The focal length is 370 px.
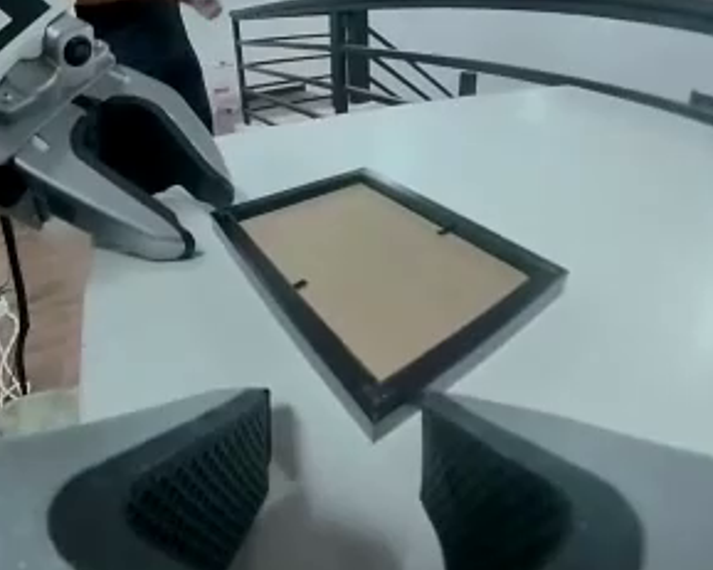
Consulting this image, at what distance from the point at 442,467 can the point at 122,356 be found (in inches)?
5.25

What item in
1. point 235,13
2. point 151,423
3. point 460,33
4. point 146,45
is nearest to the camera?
point 151,423

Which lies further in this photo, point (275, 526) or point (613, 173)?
point (613, 173)

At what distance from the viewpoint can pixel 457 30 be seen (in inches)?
139.19

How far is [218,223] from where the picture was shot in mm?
222

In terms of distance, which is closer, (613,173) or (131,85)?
(131,85)

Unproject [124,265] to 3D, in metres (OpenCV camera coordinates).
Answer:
(-0.134, -0.007, 0.196)

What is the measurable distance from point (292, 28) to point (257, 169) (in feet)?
12.21

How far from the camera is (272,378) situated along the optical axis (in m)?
0.14

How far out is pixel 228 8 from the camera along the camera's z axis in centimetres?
286.8

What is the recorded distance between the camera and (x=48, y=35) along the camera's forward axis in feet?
0.44

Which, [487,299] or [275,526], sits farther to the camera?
[487,299]

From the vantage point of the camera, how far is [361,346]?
144mm

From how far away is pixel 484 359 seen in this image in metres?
0.14

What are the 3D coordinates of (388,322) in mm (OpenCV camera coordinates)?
(13, 15, 151)

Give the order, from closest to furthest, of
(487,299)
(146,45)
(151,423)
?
(151,423)
(487,299)
(146,45)

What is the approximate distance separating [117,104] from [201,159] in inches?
2.52

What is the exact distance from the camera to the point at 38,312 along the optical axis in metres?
1.29

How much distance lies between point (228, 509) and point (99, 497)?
48 mm

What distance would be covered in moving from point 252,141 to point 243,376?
11.46 inches

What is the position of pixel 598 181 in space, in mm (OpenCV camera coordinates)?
(213, -83, 286)

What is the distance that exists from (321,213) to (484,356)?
0.14 metres

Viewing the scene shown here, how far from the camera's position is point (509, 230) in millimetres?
226
